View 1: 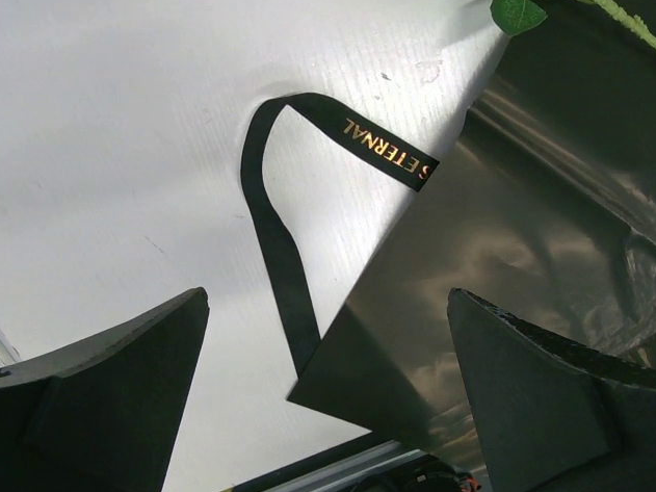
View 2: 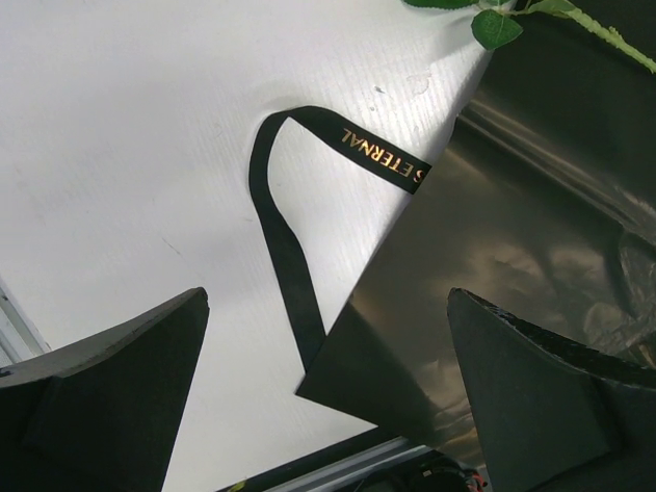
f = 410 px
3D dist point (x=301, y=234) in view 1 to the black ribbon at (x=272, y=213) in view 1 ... 2.5 centimeters
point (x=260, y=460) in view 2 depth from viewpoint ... 36.2 centimeters
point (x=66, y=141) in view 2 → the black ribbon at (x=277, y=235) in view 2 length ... 15.1 centimeters
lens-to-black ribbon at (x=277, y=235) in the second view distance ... 30.4 centimeters
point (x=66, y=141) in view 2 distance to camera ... 26.6 centimeters
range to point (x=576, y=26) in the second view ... 28.8 centimeters
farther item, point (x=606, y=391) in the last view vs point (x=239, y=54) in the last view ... point (x=239, y=54) in the last view
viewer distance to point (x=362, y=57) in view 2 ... 27.6 centimeters
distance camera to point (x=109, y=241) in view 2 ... 28.8 centimeters
